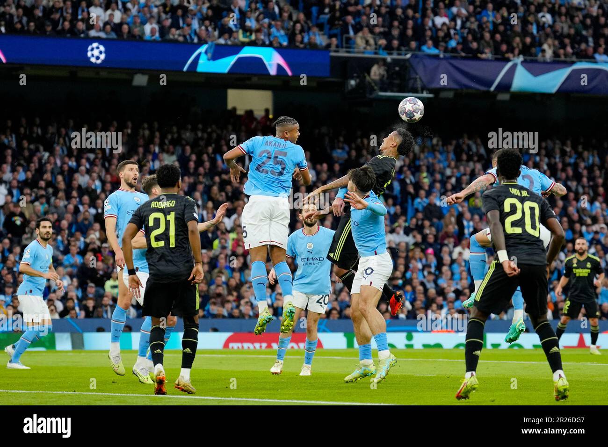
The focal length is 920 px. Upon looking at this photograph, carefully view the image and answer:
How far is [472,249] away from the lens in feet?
47.3

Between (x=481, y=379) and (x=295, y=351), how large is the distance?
9.97 metres

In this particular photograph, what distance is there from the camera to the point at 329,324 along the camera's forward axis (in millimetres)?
23781

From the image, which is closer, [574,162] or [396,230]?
[396,230]

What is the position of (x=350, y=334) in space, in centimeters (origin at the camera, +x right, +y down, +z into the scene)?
(120, 289, 2394)

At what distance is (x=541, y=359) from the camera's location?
18.7 m

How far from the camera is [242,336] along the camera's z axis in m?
23.4

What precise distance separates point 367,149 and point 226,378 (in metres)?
19.1

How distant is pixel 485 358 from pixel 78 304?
33.9 feet

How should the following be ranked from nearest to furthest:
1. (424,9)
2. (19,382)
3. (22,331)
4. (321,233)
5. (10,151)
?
(19,382), (321,233), (22,331), (10,151), (424,9)

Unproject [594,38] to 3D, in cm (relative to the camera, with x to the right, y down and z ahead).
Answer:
(1023, -653, 3238)

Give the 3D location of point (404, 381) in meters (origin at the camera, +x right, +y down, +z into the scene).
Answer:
(1.37, 2.15, 12.52)

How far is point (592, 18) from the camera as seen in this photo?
107 feet

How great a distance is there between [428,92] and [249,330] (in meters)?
11.3

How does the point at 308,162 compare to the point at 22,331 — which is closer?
the point at 22,331

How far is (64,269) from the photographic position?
23.4 m

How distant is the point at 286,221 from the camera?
1262cm

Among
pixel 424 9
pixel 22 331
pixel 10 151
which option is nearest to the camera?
pixel 22 331

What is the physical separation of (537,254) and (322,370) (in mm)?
6346

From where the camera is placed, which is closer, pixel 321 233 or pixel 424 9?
pixel 321 233

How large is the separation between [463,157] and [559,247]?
22.0 metres

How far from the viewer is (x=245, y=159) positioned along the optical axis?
29.2 meters
